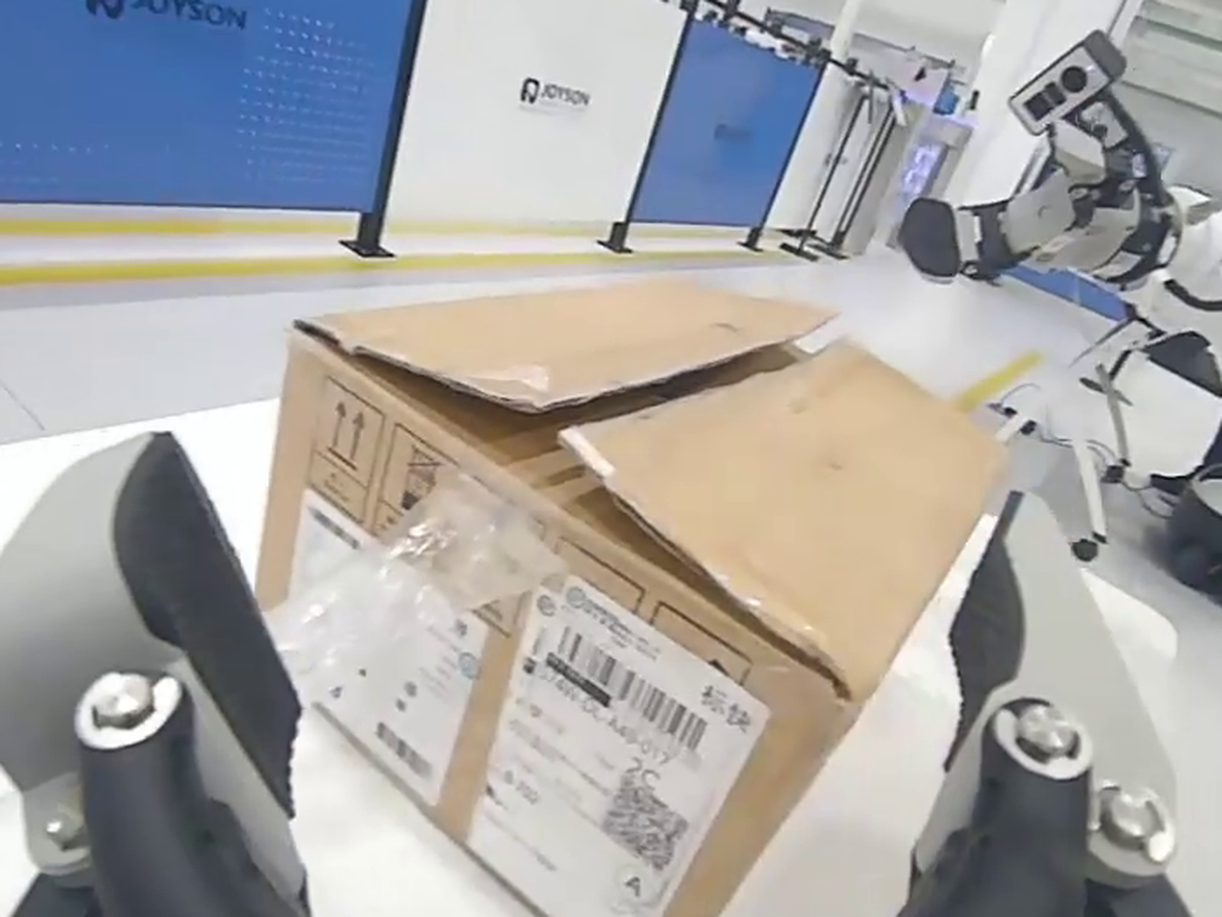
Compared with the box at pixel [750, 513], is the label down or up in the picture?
Down
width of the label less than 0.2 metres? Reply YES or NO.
YES
